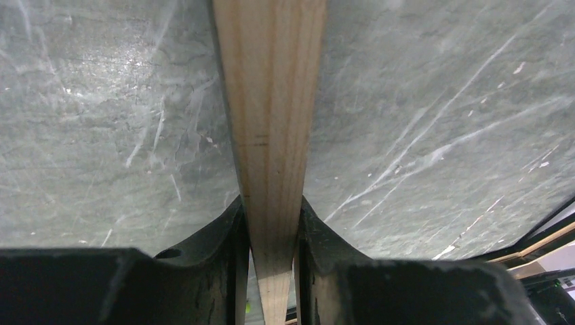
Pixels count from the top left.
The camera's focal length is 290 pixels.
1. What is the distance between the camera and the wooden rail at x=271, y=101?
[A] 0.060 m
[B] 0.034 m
A
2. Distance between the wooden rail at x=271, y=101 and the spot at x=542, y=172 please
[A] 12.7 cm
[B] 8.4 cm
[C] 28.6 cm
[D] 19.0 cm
C
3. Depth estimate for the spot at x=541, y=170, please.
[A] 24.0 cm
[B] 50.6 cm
A
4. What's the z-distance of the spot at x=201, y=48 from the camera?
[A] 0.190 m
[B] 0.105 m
B
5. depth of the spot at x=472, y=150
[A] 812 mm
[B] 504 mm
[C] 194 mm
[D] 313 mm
C
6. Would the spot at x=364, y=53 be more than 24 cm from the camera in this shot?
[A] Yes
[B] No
B
